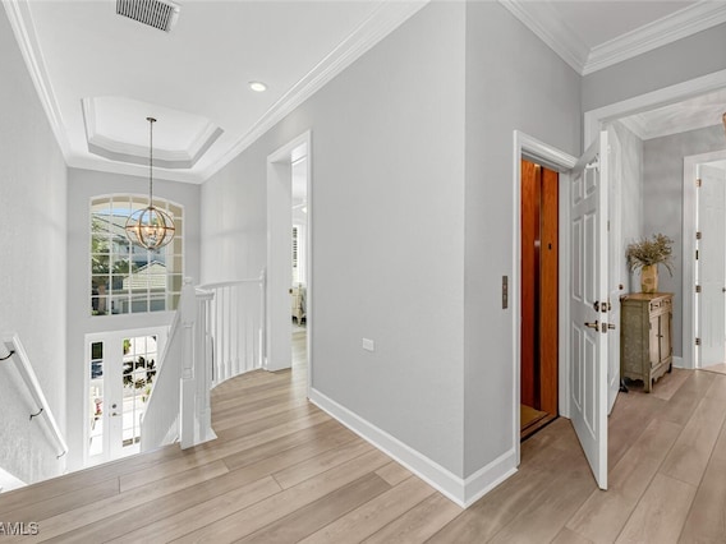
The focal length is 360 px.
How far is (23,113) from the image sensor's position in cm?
261

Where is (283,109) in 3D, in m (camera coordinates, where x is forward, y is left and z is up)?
(3.61, 0.81, 1.65)

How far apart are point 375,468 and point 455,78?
229 centimetres

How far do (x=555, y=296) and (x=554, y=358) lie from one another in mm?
505

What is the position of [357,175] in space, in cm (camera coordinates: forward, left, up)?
(263, 4, 71)

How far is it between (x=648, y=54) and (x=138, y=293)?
7.34 m

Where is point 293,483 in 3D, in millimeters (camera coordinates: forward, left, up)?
(2023, 398, -1201)

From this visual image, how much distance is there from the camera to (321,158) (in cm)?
304

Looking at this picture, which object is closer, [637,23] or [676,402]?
[637,23]

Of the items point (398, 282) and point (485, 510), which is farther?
point (398, 282)

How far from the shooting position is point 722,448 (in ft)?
7.88

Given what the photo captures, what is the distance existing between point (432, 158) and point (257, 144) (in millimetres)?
2943

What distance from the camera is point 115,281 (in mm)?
6087

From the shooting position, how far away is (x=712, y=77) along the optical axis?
7.50 feet

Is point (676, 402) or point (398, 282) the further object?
point (676, 402)

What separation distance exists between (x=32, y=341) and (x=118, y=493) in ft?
6.22

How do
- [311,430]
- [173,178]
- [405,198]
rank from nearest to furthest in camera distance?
1. [405,198]
2. [311,430]
3. [173,178]

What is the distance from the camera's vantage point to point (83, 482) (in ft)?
6.46

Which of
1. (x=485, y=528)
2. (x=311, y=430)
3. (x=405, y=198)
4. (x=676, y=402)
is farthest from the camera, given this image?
(x=676, y=402)

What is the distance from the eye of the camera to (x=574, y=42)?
102 inches

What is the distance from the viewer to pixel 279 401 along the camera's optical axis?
3.15 meters

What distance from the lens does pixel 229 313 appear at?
3786 millimetres

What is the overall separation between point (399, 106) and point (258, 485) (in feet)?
7.93
